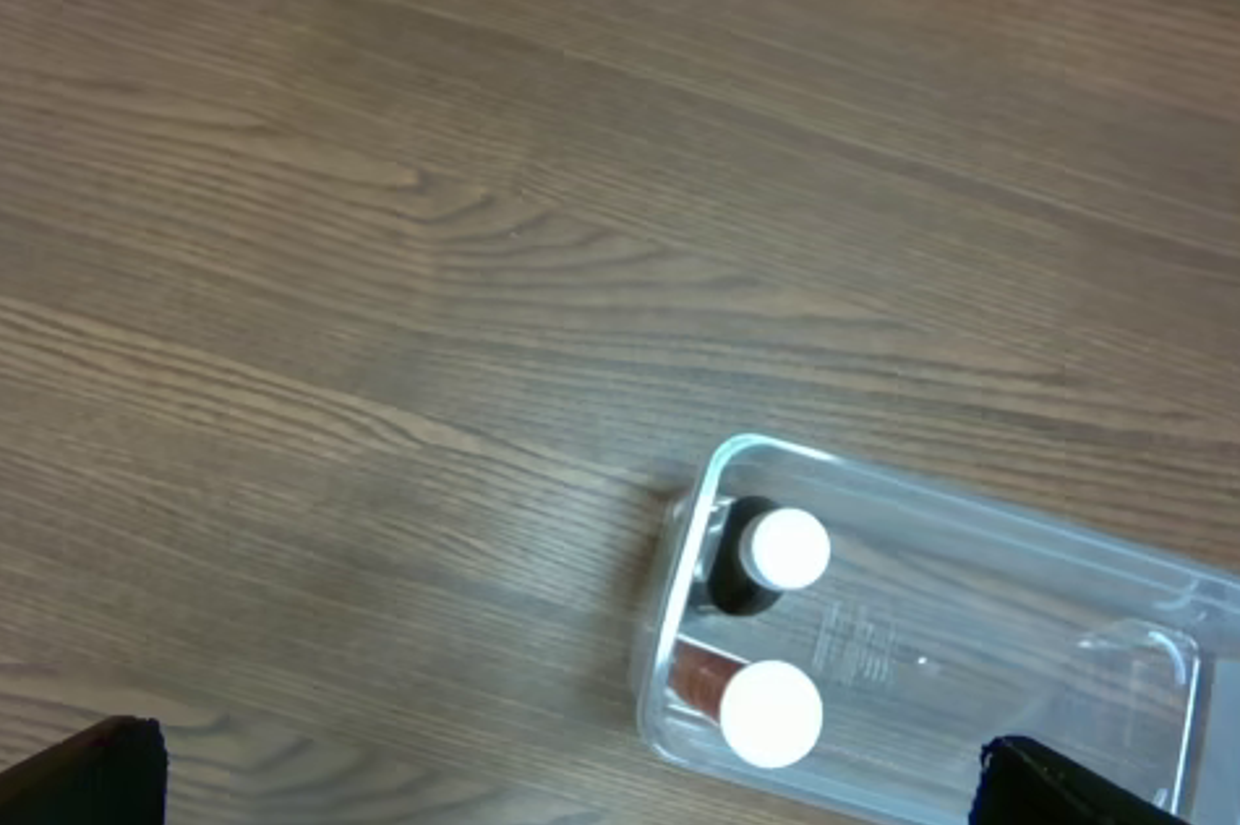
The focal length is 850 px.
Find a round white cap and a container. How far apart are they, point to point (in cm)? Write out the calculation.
Round white cap: at (768, 700), depth ≈ 28.0 cm
Container: at (990, 622), depth ≈ 44.0 cm
Gap in the image plane ≈ 15.4 cm
Depth gap = 44.0 - 28.0 = 16.0 cm
Straight-line distance = sqrt(gap in the image plane^2 + depth gap^2) = sqrt(15.4^2 + 16.0^2) = 22.2 cm
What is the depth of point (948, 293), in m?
0.462
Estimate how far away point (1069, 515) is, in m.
0.452
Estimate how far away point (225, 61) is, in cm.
43.4
